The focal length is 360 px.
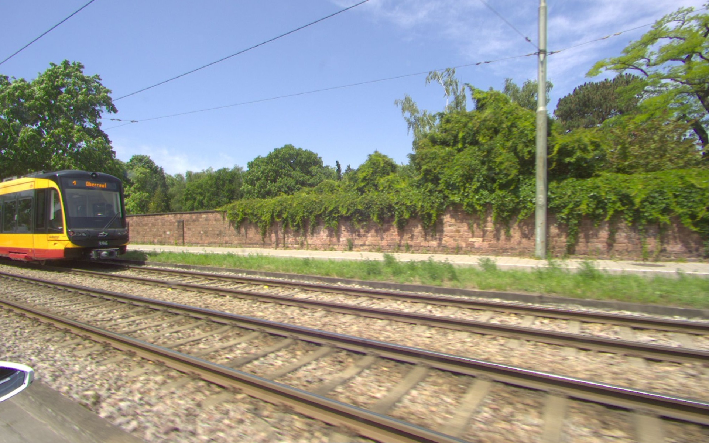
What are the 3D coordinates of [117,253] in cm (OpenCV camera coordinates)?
(-847, 88, 1293)

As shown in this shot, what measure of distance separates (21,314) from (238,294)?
3.69 metres

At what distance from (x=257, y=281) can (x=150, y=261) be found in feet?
23.1

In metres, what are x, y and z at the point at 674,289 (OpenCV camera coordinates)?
(5.87, 1.09, 6.66)

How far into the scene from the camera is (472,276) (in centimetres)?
883

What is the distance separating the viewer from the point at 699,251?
10691 millimetres

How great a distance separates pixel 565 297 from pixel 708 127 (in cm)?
2753

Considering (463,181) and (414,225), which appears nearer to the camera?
(463,181)

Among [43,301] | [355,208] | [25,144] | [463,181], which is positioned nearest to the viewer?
[43,301]

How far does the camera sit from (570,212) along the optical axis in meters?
12.0

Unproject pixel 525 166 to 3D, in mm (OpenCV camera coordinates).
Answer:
(6204, -2173, 13220)

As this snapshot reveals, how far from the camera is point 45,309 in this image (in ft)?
23.0

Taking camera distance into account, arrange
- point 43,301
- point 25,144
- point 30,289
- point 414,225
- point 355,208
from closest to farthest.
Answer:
point 43,301, point 30,289, point 414,225, point 355,208, point 25,144

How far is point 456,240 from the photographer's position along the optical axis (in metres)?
14.3

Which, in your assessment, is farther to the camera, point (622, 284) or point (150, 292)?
point (150, 292)

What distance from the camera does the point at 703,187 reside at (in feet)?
34.0

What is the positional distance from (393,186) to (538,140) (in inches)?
227

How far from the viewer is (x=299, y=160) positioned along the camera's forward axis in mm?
72629

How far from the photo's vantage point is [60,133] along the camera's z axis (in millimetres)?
31170

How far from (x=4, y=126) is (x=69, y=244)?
88.3 feet

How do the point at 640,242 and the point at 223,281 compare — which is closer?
the point at 223,281

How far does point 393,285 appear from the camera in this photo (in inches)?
333

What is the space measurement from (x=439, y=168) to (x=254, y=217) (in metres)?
10.2
